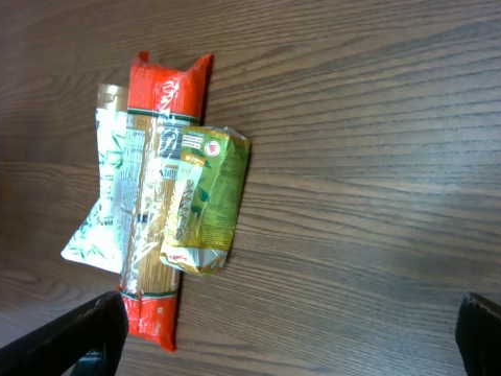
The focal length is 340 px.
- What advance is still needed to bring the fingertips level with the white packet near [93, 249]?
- 24.9 cm.
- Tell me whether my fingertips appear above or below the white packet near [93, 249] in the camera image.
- Below.
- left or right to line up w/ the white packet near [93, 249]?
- Left.
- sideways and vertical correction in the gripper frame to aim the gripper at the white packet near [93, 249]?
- 22.9 cm left; 15.5 cm down.
